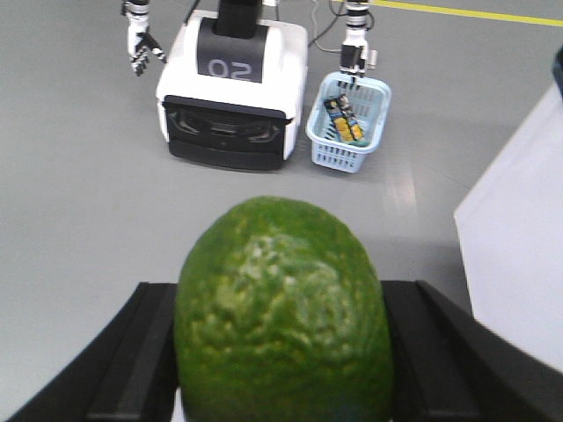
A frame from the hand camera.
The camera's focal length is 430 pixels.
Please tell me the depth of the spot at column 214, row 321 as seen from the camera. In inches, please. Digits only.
3.6

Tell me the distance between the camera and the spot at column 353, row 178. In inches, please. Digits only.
61.8

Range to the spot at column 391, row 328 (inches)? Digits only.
4.0

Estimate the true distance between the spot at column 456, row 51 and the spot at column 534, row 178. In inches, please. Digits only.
57.4

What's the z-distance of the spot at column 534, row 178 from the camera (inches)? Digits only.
31.6

